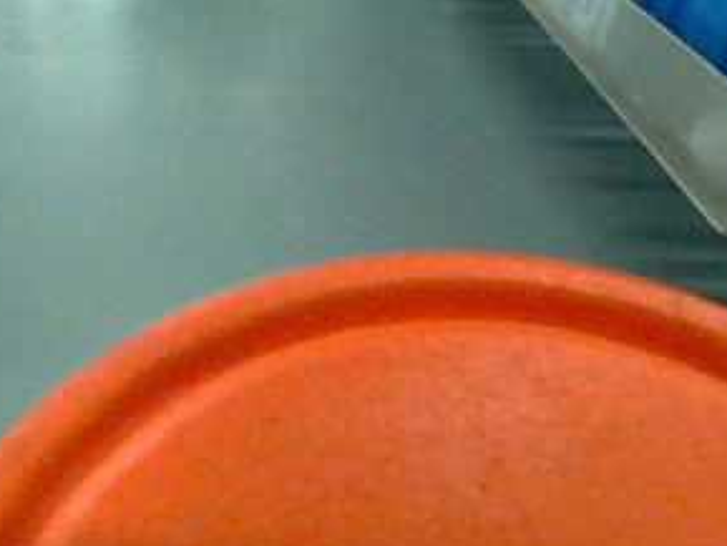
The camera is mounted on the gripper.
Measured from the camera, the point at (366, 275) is 4.1 inches away.
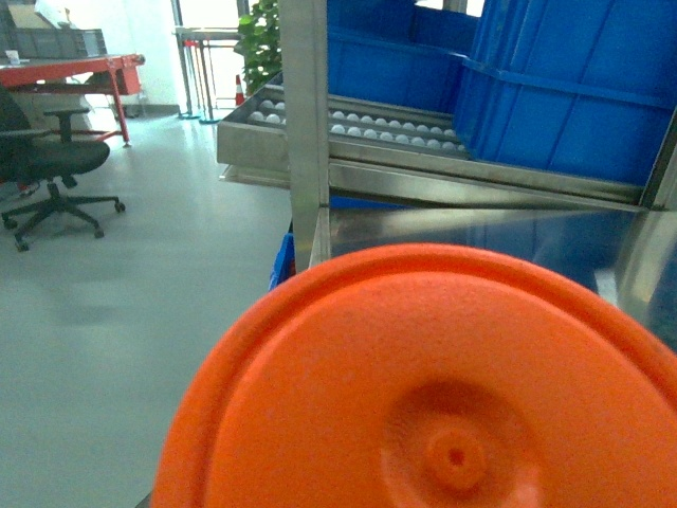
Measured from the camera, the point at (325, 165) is 27.5 inches away.
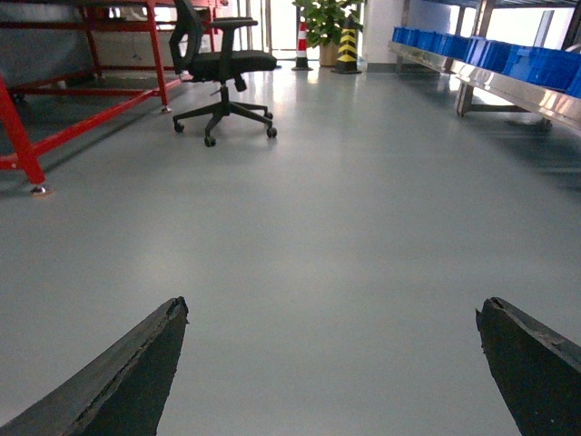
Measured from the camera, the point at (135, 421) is 3.1 inches away.
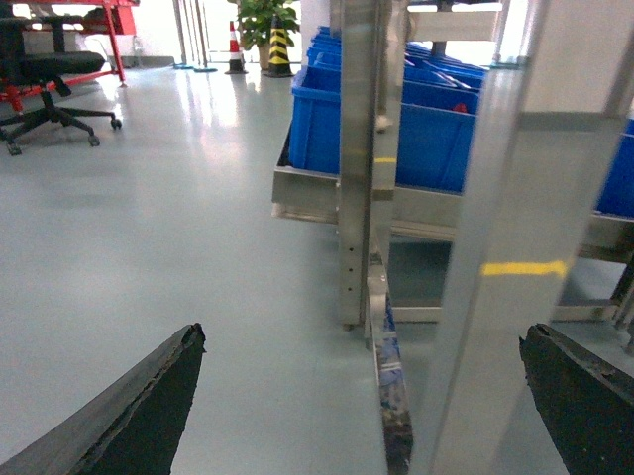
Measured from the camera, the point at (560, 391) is 3.4 inches away.
